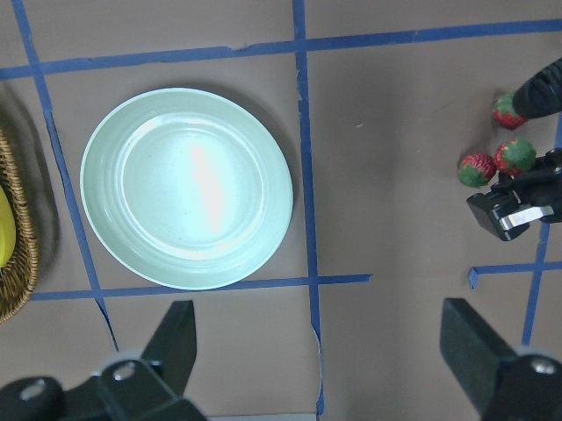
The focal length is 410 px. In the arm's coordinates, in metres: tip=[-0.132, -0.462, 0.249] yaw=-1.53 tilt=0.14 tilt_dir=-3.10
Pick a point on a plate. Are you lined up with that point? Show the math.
Plate: pixel (186, 188)
Going straight down, the gripper lands at: (305, 161)
Error right in the picture ≈ -0.115 m
Error up in the picture ≈ -0.022 m
Picture right, in the arm's axes = (cos(yaw), sin(yaw)) = (cos(-1.53), sin(-1.53)) = (0.041, -0.999)
Picture up, in the arm's axes = (-sin(yaw), cos(yaw)) = (0.999, 0.041)
Move = error right × picture right + error up × picture up = -0.115 × (0.041, -0.999) + (-0.022) × (0.999, 0.041) = (-0.027, 0.114) m
Goal = tip + move = (-0.132, -0.462) + (-0.027, 0.114) = (-0.159, -0.348) m
Length of the move = √((-0.027)² + 0.114²) = 0.117 m
Lined up (within 0.02 m)? 0.117 ≥ 0.02, so no
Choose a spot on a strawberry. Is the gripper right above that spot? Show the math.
Strawberry: pixel (477, 170)
Going straight down, the gripper lands at: (305, 161)
Error right in the picture ≈ 0.153 m
Error up in the picture ≈ -0.004 m
Picture right, in the arm's axes = (cos(yaw), sin(yaw)) = (cos(-1.53), sin(-1.53)) = (0.041, -0.999)
Picture up, in the arm's axes = (-sin(yaw), cos(yaw)) = (0.999, 0.041)
Move = error right × picture right + error up × picture up = 0.153 × (0.041, -0.999) + (-0.004) × (0.999, 0.041) = (0.002, -0.153) m
Goal = tip + move = (-0.132, -0.462) + (0.002, -0.153) = (-0.130, -0.615) m
Length of the move = √(0.002² + (-0.153)²) = 0.153 m
Lined up (within 0.02 m)? 0.153 ≥ 0.02, so no
